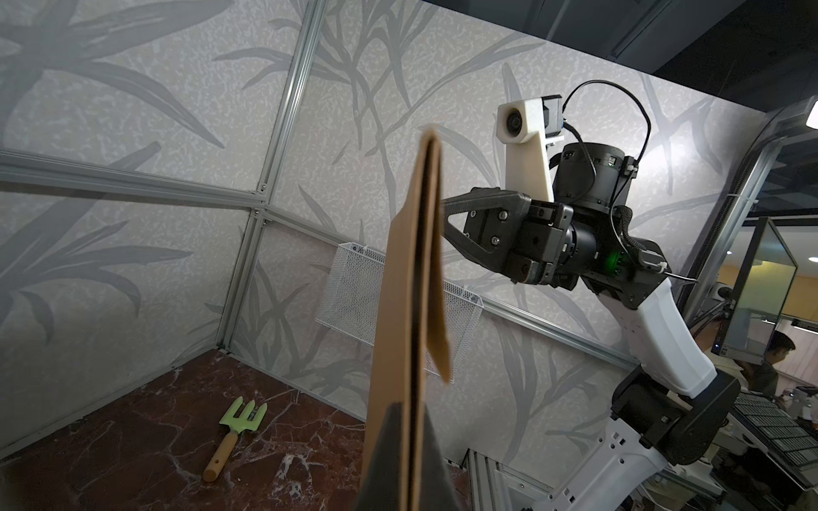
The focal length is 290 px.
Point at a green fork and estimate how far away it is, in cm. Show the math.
Location: (240, 423)
Edges: (202, 476), (254, 402)
Span in the image = √((254 - 202)² + (476 - 402)²) = 90 px
True span ≈ 16.8 cm
Depth = focal length × true span / span in the image = 290 × 16.8 / 90 = 54.1 cm
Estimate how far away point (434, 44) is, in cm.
69.1
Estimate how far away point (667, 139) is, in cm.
64.1
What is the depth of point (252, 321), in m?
0.820
